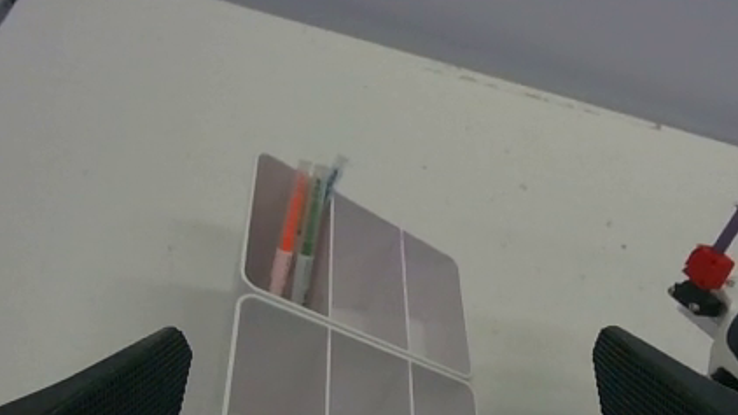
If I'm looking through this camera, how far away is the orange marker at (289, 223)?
0.392 m
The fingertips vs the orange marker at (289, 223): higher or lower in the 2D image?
lower
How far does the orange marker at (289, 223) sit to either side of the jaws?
0.065 m left
